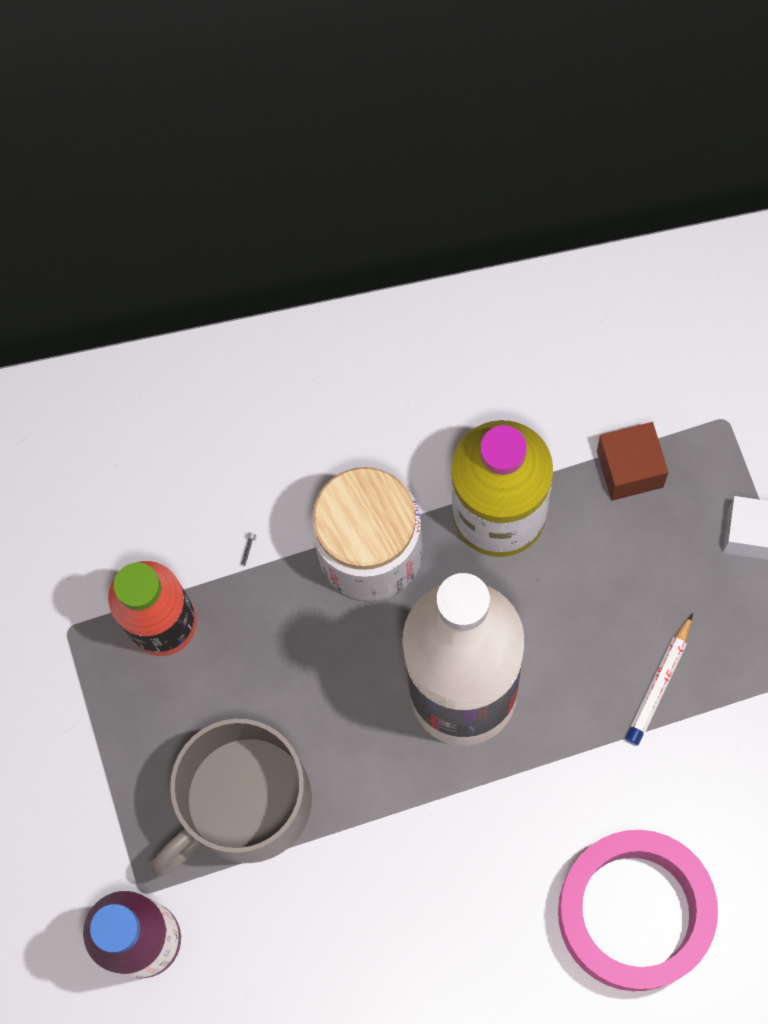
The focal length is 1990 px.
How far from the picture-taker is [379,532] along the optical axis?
134.8cm

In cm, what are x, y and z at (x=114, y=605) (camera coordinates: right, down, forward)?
(-18.3, 6.4, 135.2)

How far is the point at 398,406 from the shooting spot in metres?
1.480

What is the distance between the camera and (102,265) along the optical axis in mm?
1875

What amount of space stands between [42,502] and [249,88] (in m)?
0.389

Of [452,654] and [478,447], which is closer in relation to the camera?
[452,654]

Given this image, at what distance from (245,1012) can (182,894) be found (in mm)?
92

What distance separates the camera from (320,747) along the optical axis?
141.3 centimetres

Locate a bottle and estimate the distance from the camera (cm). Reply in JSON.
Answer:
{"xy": [463, 660], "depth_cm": 119.7}

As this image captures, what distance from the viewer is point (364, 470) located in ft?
4.464

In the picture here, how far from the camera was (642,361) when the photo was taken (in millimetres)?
1482

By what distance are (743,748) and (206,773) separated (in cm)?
38.0

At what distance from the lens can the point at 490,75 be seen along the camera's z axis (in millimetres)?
1670

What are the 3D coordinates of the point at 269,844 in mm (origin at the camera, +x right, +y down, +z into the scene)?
(-76, 222, 1328)

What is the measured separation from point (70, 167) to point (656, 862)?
0.759 metres

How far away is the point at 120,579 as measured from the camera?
4.359ft

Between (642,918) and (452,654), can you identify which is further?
(642,918)
